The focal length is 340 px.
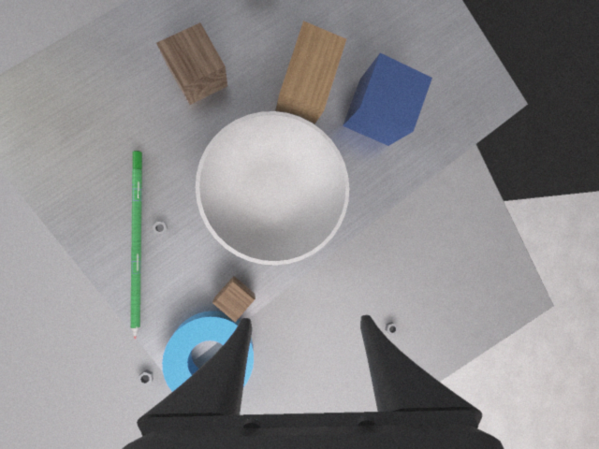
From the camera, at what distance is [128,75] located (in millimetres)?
270

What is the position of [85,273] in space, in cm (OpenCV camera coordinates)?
(-16.8, 3.9, 26.3)

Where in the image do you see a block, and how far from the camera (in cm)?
(311,73), 25.2 cm

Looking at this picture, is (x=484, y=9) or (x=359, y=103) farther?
(x=484, y=9)

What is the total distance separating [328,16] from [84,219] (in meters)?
0.267

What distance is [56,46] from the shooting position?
0.859 feet

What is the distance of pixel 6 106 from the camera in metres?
0.256

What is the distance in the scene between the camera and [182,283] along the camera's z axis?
0.275 m

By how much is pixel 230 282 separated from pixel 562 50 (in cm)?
60.1

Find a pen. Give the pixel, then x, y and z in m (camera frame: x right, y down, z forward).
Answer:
(136, 241), at (-0.128, 0.014, 0.263)

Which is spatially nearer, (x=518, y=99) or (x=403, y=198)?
(x=403, y=198)

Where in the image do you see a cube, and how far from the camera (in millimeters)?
[234,298], 258 millimeters

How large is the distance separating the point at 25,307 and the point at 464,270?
37.0 cm

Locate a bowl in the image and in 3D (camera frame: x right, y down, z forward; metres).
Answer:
(272,188), at (-0.022, -0.030, 0.283)

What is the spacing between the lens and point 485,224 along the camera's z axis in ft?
1.048

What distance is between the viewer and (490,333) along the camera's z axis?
1.046 feet

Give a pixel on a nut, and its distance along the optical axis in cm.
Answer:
(155,227), 26.8 cm

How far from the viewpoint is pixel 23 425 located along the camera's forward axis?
25.6 cm

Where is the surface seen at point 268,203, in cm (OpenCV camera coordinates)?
(-2.6, -1.8, 28.2)

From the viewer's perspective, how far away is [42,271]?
0.849 feet

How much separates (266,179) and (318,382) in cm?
18.1

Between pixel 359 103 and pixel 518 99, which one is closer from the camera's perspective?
pixel 359 103
